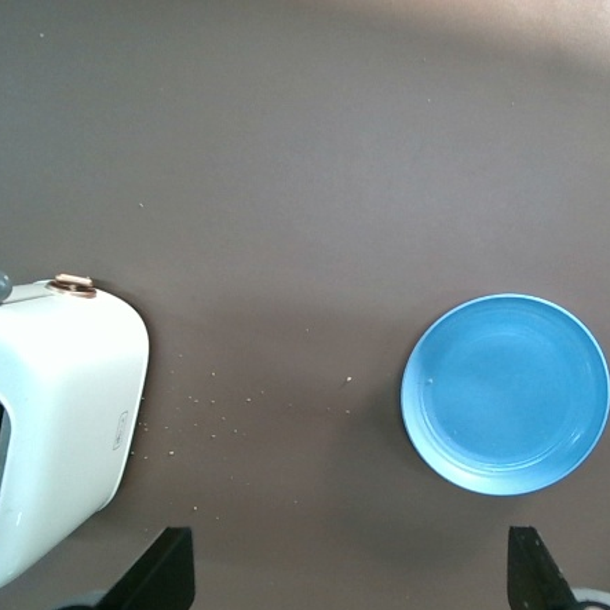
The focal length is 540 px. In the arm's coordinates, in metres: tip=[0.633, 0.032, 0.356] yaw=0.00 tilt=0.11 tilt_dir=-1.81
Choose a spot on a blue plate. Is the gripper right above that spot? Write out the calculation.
Blue plate: pixel (507, 393)
Spot straight below the gripper: (384, 326)
Gap right in the picture ≈ 0.120 m
Gap up in the picture ≈ -0.068 m
Picture right, in the arm's axes = (cos(yaw), sin(yaw)) = (cos(0.00), sin(0.00)) = (1.000, 0.000)
Picture up, in the arm's axes = (-sin(yaw), cos(yaw)) = (0.000, 1.000)
Move = gap right × picture right + gap up × picture up = 0.120 × (1.000, 0.000) + (-0.068) × (0.000, 1.000) = (0.120, -0.068) m
New position = tip + move = (0.633, 0.032) + (0.120, -0.068) = (0.753, -0.036) m
Distance to move = √(0.120² + (-0.068)²) = 0.138 m
Lined up (within 0.02 m)? 0.138 ≥ 0.02, so no
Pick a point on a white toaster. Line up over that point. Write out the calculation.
White toaster: pixel (24, 428)
Spot straight below the gripper: (384, 326)
Gap right in the picture ≈ -0.249 m
Gap up in the picture ≈ -0.037 m
Picture right, in the arm's axes = (cos(yaw), sin(yaw)) = (cos(0.00), sin(0.00)) = (1.000, 0.000)
Picture up, in the arm's axes = (-sin(yaw), cos(yaw)) = (0.000, 1.000)
Move = gap right × picture right + gap up × picture up = -0.249 × (1.000, 0.000) + (-0.037) × (0.000, 1.000) = (-0.249, -0.037) m
New position = tip + move = (0.633, 0.032) + (-0.249, -0.037) = (0.384, -0.005) m
Distance to move = √((-0.249)² + (-0.037)²) = 0.252 m
Lined up to begin with (within 0.02 m)? 0.252 ≥ 0.02, so no
